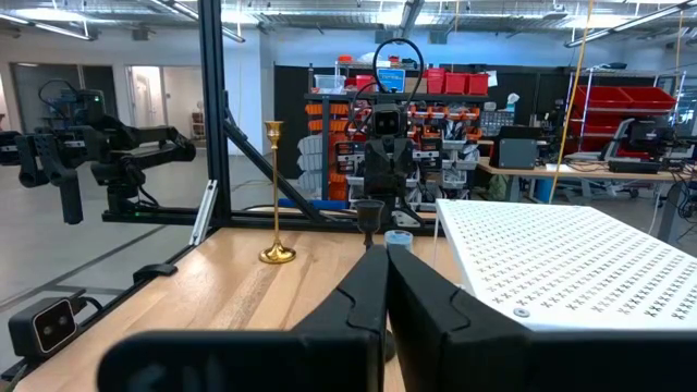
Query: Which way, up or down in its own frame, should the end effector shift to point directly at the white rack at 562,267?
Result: Shift down.
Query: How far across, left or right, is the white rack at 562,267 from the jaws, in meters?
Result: It comes to 0.17 meters to the right.
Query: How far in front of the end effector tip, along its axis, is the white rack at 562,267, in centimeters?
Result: About 16 centimeters along the axis.
